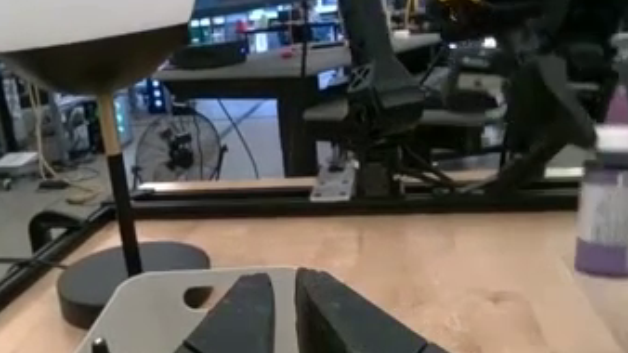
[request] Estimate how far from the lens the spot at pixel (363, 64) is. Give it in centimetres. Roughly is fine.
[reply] 73 cm
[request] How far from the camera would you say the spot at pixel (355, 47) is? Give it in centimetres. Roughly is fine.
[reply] 74 cm
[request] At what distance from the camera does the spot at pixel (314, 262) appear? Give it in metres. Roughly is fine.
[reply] 0.63 m
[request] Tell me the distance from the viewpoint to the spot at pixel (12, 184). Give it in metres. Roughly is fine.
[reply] 4.14 m
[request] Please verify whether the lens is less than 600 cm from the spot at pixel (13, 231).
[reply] Yes
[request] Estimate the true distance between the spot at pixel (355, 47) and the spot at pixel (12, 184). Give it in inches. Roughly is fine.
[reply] 161 in
